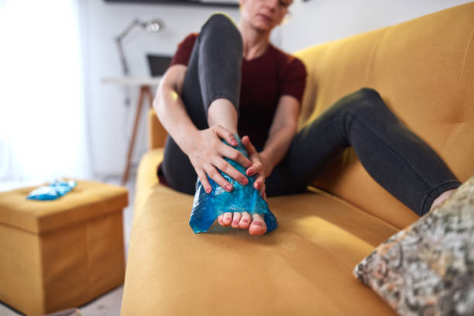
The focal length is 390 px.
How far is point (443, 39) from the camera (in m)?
0.903
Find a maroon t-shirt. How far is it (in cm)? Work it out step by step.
Location: (256, 89)
Edge pixels: (160, 163), (304, 80)
Span in pixels = sqrt((304 - 160)^2 + (163 - 80)^2) = 166 px
Physical span: about 55.4 cm
Distance = focal length * physical span / span in pixels = 390 * 55.4 / 166 = 130.2 cm
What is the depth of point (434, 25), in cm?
93.8
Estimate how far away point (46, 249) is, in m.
1.072
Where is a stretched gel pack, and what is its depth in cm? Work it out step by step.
Location: (228, 200)
Edge pixels: (192, 210), (259, 193)
Span in pixels = sqrt((259 - 192)^2 + (210 - 193)^2) = 69 px
Physical span: about 14.8 cm
Distance = focal length * physical span / span in pixels = 390 * 14.8 / 69 = 83.7 cm
